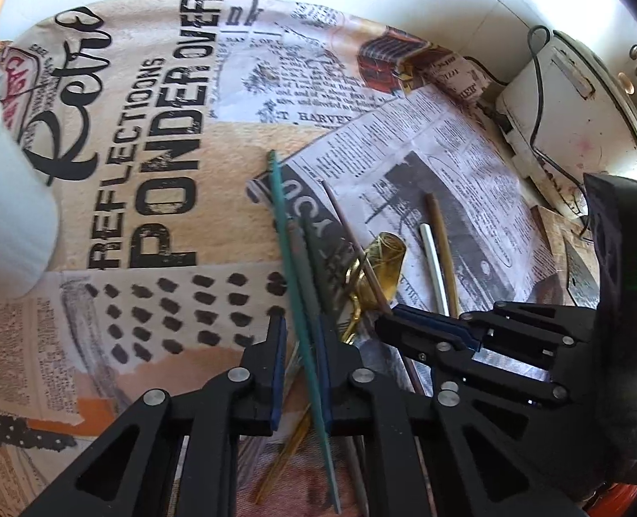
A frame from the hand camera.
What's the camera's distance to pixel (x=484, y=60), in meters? 0.285 m.
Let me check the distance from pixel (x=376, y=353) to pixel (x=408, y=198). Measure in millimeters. 118 mm.
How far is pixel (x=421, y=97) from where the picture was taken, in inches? 10.8 in.
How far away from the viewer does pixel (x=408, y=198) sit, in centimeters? 20.2 cm.
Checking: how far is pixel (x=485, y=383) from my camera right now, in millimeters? 90 mm.
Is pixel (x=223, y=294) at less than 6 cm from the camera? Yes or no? No.
